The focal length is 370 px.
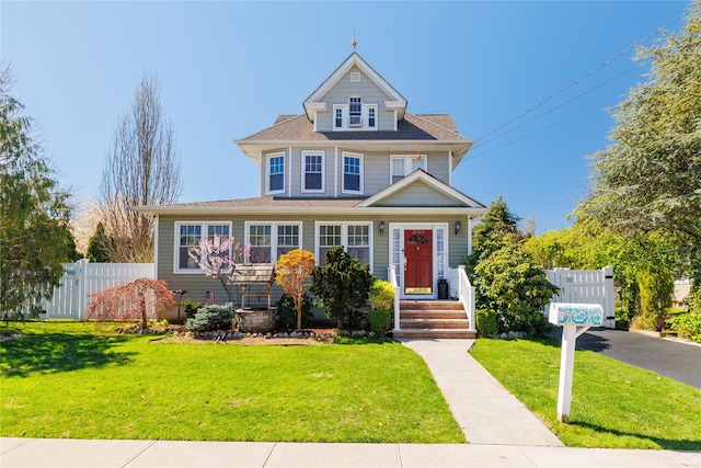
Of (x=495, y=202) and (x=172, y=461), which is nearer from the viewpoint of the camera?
(x=172, y=461)

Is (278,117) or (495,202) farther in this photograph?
(495,202)

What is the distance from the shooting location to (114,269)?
40.2ft

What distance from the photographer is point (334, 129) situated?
14.9 meters

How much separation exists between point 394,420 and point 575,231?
1386cm

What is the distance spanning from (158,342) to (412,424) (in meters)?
6.83

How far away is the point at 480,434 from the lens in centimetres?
422

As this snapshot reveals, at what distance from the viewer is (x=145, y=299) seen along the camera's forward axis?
10227mm

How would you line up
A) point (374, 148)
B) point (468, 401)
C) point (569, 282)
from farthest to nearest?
point (374, 148) → point (569, 282) → point (468, 401)

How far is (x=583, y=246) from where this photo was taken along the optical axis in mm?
14016

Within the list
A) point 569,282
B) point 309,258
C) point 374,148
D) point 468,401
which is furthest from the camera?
point 374,148

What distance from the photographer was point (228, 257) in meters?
11.8

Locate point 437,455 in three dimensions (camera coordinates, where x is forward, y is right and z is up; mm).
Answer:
(3721, 885, -2248)

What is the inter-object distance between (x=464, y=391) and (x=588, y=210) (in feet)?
29.7

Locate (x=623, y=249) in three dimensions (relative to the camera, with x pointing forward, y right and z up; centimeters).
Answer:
(1219, 910, -51)

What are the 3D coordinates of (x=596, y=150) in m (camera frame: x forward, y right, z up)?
(12.17, 8.17, 2.77)

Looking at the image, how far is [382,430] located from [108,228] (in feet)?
67.1

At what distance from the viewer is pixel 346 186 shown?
47.0 ft

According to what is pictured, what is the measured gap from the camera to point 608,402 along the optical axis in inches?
203

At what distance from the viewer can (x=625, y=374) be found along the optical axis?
6594mm

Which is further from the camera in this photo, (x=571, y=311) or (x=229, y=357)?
(x=229, y=357)

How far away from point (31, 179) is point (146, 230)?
10104 mm

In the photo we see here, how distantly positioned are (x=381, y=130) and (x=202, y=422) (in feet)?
41.5
